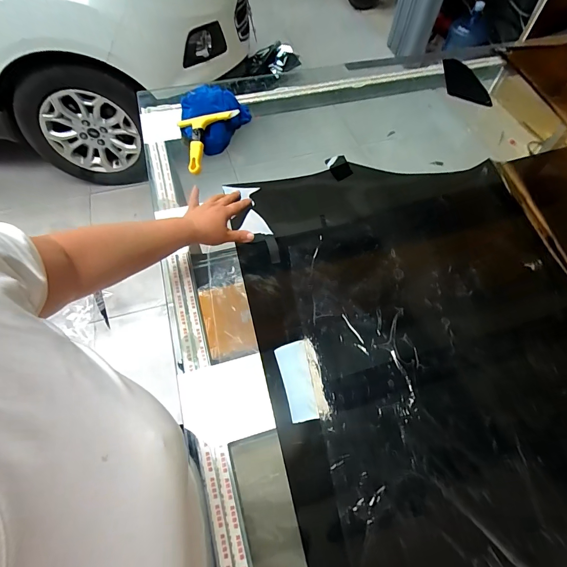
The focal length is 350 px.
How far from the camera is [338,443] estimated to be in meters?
0.449

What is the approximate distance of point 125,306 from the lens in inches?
61.92

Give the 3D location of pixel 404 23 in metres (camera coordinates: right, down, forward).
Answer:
(0.798, -1.716, 2.316)

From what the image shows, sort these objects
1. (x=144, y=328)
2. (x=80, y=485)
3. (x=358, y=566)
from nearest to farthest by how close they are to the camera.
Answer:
1. (x=80, y=485)
2. (x=358, y=566)
3. (x=144, y=328)

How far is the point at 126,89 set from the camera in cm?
150.9

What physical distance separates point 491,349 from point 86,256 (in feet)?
1.967

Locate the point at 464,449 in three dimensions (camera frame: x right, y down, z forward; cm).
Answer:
(23.2, 21.3, 44.7)

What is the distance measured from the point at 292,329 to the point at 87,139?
58.15 inches

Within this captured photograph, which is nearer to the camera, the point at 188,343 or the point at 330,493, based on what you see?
the point at 330,493

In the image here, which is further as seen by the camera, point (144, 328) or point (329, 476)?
point (144, 328)

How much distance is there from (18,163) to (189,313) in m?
2.013

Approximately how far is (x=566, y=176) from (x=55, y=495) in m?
1.643

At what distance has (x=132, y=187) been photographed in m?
1.839

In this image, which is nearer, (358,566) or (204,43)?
(358,566)

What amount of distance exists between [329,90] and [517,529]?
36.15 inches

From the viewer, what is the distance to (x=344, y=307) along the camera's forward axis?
0.546m

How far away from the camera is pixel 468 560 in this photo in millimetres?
391

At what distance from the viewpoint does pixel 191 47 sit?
1573 mm

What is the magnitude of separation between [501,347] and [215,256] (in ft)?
2.514

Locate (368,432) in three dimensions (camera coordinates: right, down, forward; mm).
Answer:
(111, 195, 456)

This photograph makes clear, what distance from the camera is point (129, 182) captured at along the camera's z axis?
1820mm

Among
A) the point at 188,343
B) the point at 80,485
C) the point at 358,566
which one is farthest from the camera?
the point at 188,343

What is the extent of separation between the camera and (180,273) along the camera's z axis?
0.584m
